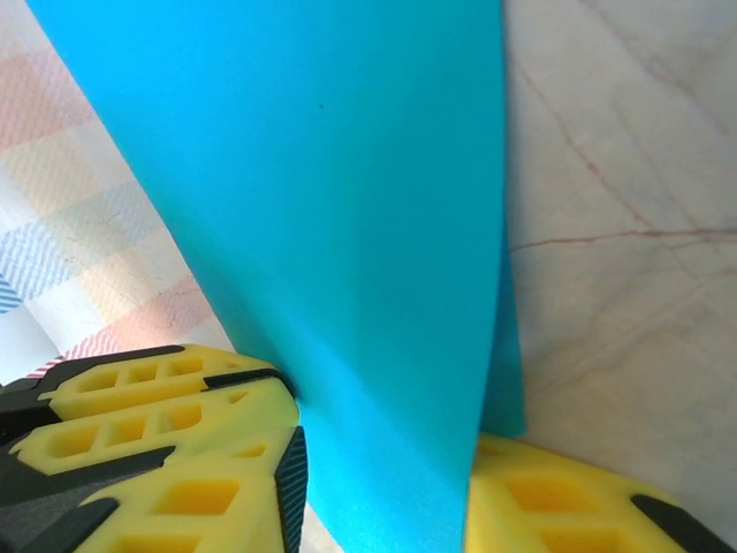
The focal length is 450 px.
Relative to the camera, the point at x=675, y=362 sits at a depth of 5.5 centimetres.
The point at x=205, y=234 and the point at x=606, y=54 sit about 9.8 centimetres from each other.
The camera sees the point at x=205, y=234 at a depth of 11.6 centimetres.
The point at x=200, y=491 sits 7.1 centimetres from the camera.
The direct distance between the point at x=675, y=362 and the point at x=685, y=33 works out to 3.7 centimetres.
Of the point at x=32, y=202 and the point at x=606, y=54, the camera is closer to the point at x=606, y=54.
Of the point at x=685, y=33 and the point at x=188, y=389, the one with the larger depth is the point at x=188, y=389.
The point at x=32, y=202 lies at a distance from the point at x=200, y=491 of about 21.6 centimetres.
